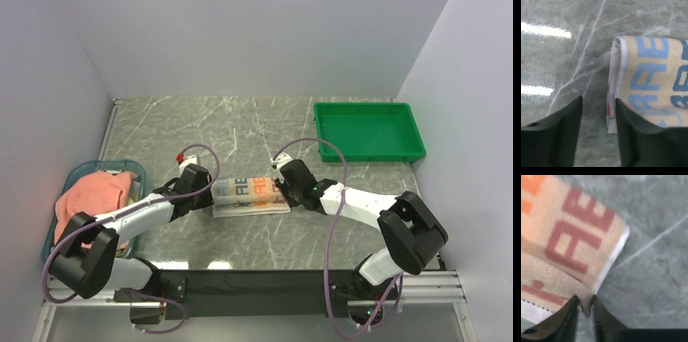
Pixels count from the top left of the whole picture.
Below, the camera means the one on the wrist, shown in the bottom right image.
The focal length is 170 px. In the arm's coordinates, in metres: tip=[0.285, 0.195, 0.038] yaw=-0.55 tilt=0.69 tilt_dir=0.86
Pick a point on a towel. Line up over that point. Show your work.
Towel: at (535, 232)
Where the gripper would land: (584, 298)
Error right in the picture ≈ -0.040 m
Error up in the picture ≈ 0.058 m
Picture right, in the arm's axes = (cos(yaw), sin(yaw)) = (cos(-0.55), sin(-0.55)) = (0.853, -0.523)
Picture up, in the arm's axes = (-sin(yaw), cos(yaw)) = (0.523, 0.853)
Move = error right × picture right + error up × picture up = -0.040 × (0.853, -0.523) + 0.058 × (0.523, 0.853) = (-0.004, 0.070) m
Target = tip + move = (0.285, 0.195) + (-0.004, 0.070) = (0.281, 0.265) m
Distance to move = √((-0.004)² + 0.070²) = 0.070 m
Lined up before moving (within 0.02 m)? 0.070 ≥ 0.02, so no
